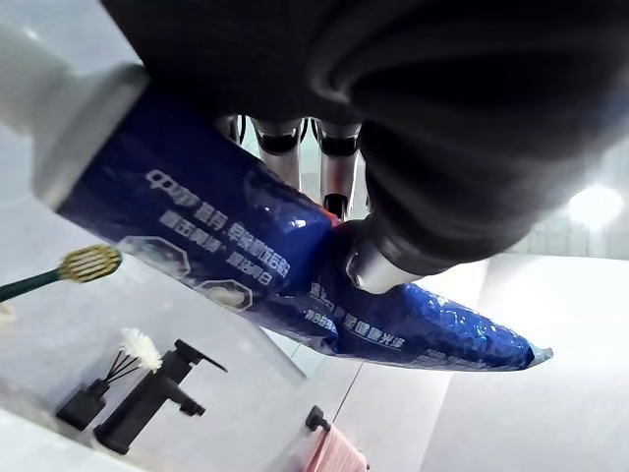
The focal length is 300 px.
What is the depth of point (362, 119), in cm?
6.5
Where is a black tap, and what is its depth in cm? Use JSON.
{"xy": [158, 387], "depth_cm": 41.8}
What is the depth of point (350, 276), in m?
0.100
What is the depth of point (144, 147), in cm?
7.4
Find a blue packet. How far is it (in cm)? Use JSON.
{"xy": [171, 192], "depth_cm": 8.1}
